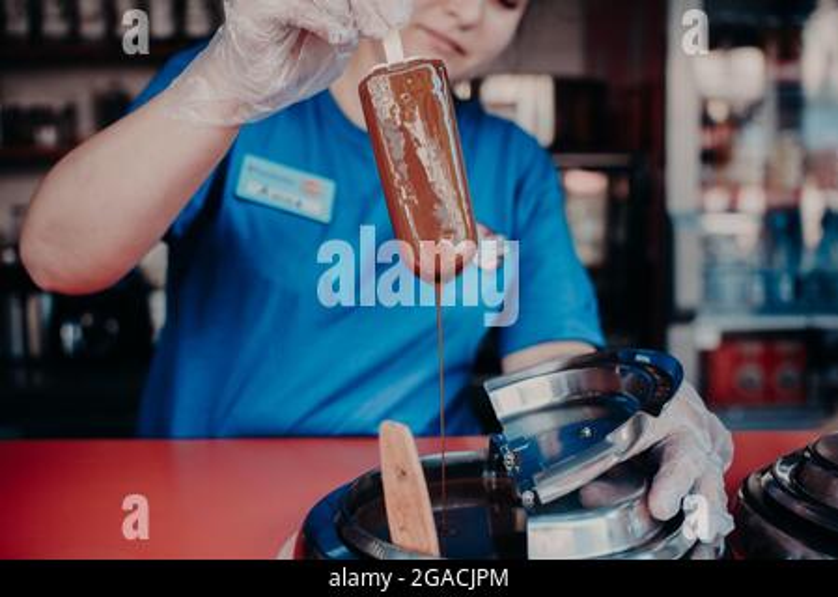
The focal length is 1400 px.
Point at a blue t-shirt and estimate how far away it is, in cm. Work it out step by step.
Pixel: (366, 340)
Edges: (165, 325), (568, 232)
Span in the image = sqrt((568 - 165)^2 + (325 - 232)^2) = 414 px
Real span ≈ 35.2 cm
Distance from the camera = focal length * real span / span in the image = 1400 * 35.2 / 414 = 119.0 cm
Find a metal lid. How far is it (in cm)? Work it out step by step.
Pixel: (577, 416)
Edges: (499, 461), (678, 362)
Span in the image = sqrt((678 - 499)^2 + (461 - 362)^2) = 205 px
Real span ≈ 14.2 cm
Distance from the camera = focal length * real span / span in the image = 1400 * 14.2 / 205 = 97.0 cm
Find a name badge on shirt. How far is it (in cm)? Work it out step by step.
Pixel: (286, 189)
Edges: (239, 174), (333, 206)
Span in the image = sqrt((333 - 239)^2 + (206 - 174)^2) = 99 px
Real span ≈ 8.4 cm
Distance from the camera = focal length * real span / span in the image = 1400 * 8.4 / 99 = 118.8 cm
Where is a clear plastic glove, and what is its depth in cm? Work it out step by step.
Pixel: (684, 467)
Edges: (682, 385), (691, 536)
Span in the image = sqrt((691 - 682)^2 + (536 - 385)^2) = 151 px
Real span ≈ 9.7 cm
Distance from the camera = focal length * real span / span in the image = 1400 * 9.7 / 151 = 89.9 cm
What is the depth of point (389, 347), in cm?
119.5
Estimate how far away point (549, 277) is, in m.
1.239
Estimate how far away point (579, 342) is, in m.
1.228
